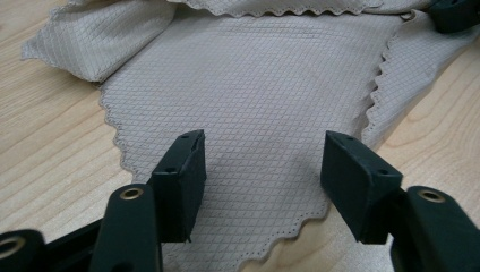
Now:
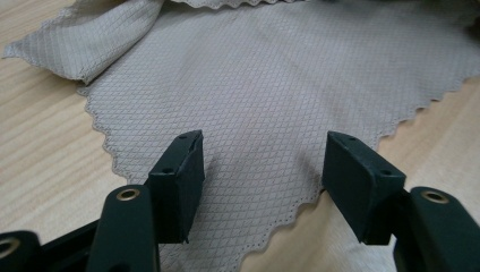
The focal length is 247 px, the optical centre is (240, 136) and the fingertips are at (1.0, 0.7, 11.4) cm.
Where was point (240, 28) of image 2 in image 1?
[260, 35]
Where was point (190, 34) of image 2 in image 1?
[207, 36]
